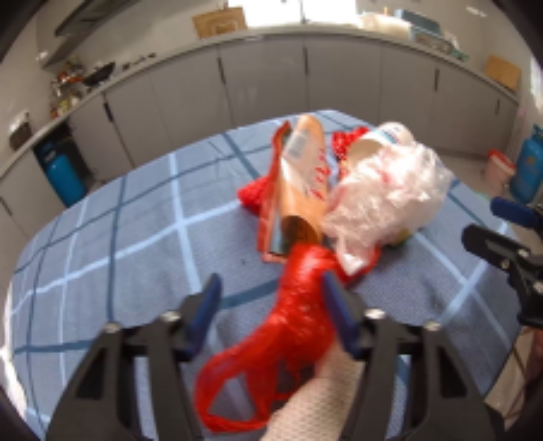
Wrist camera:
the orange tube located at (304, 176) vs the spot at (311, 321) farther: the orange tube located at (304, 176)
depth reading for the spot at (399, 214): 99 mm
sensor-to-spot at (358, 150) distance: 185 mm
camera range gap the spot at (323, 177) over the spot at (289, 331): 87 mm
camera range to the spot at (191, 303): 82 mm
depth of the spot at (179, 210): 232 mm
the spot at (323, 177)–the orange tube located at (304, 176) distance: 26 mm
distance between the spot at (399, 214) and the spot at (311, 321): 77 mm
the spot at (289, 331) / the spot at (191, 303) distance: 55 mm
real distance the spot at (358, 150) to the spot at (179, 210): 207 mm
